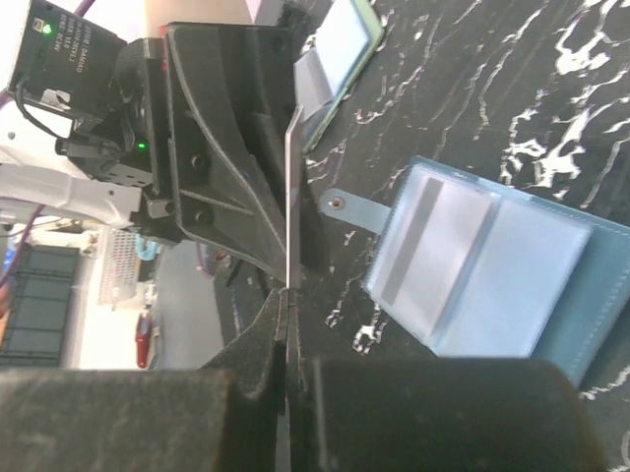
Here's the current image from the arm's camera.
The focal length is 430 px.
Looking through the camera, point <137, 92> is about 0.25 m away.
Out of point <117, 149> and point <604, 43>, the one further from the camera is point <117, 149>.
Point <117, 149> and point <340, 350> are 0.27 m apart.
